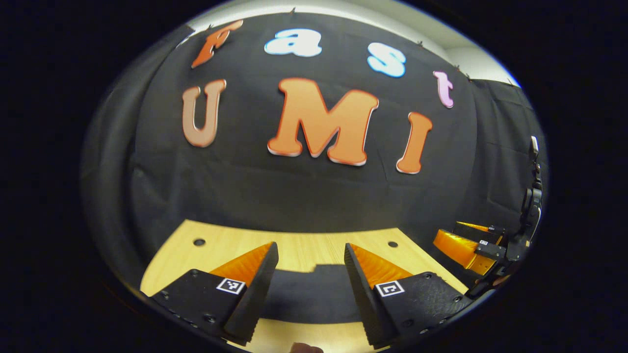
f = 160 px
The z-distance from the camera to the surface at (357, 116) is 0.472 meters.
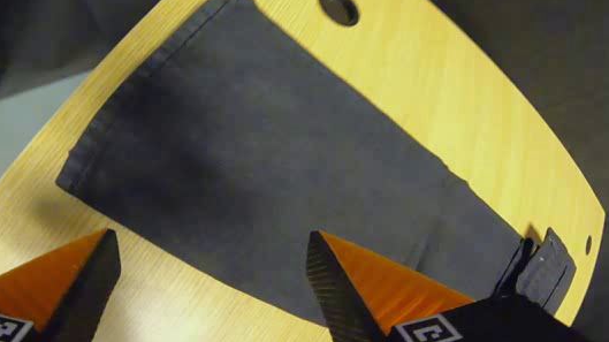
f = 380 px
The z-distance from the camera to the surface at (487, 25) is 0.462 meters.
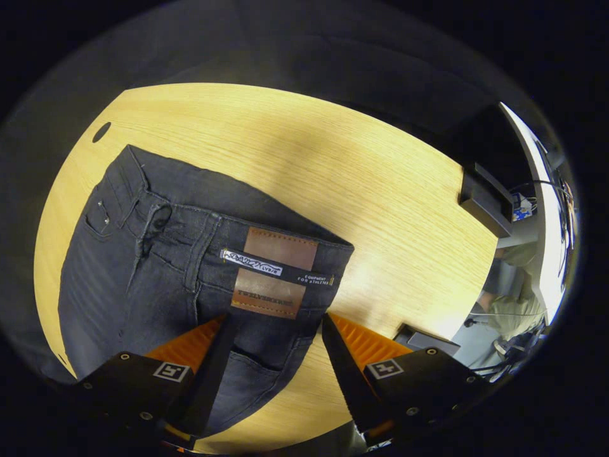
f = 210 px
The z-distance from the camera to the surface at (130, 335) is 0.126 meters.
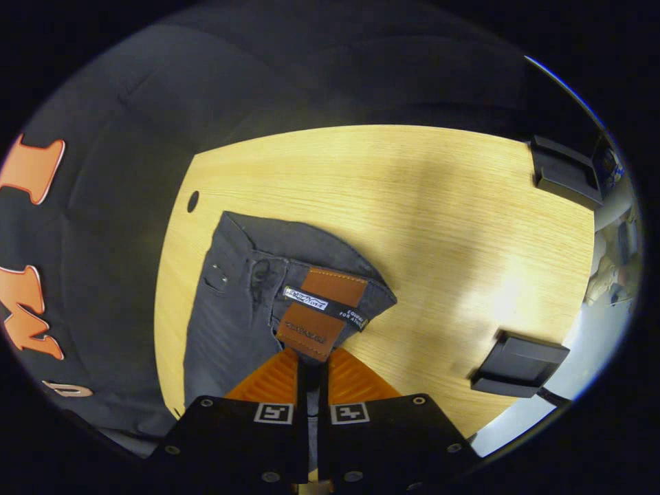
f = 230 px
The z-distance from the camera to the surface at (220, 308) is 0.282 meters.
